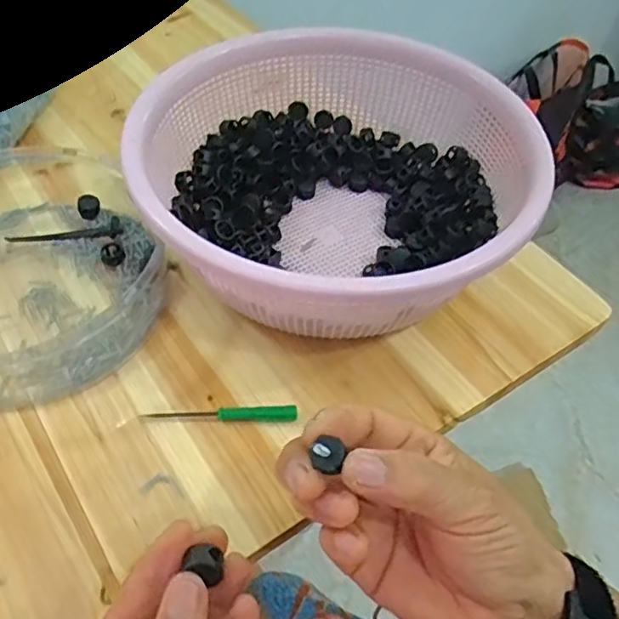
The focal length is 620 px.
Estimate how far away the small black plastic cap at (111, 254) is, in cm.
47.1
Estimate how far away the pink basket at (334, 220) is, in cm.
45.0
